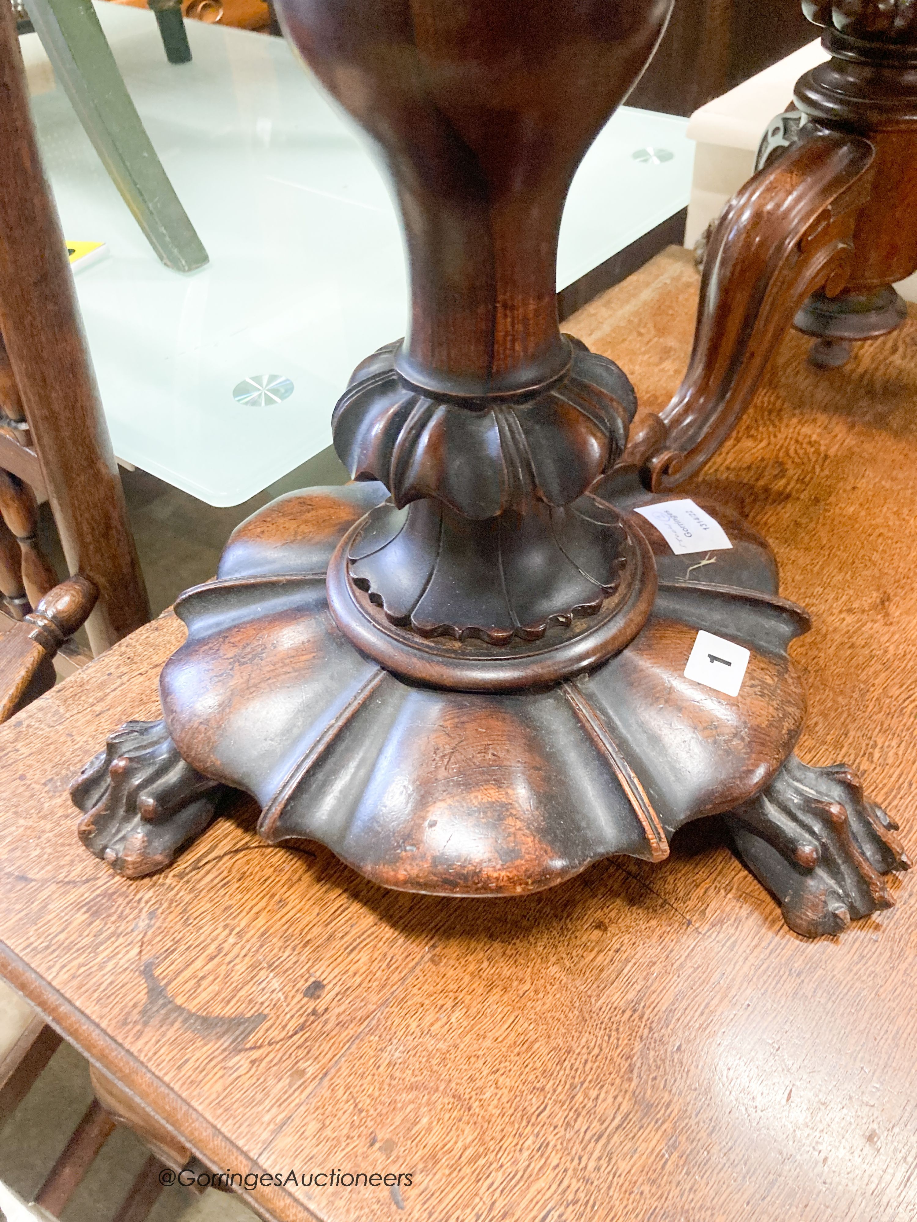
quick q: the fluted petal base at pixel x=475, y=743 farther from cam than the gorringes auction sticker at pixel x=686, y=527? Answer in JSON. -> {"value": false}
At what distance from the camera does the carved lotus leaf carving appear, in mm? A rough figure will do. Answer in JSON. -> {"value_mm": 717}
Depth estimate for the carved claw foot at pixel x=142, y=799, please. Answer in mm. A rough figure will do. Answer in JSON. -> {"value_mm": 817}
